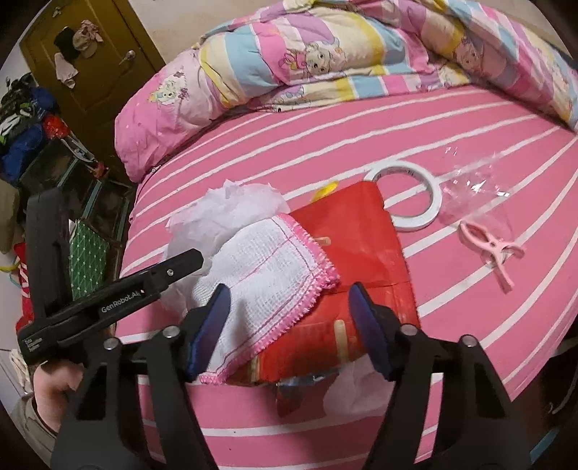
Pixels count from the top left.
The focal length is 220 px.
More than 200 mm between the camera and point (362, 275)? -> No
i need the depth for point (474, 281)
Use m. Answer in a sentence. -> From the lens, point (474, 281) is about 0.164 m away.
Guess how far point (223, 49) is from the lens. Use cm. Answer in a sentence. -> Looking through the camera, point (223, 49) is about 36.2 cm away.
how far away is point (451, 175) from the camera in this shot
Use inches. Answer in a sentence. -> Point (451, 175) is at a depth of 9.3 in.
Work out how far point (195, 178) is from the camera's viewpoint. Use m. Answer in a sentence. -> From where the picture was taken, point (195, 178) is about 0.384 m away.
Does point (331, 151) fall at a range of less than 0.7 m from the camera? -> Yes
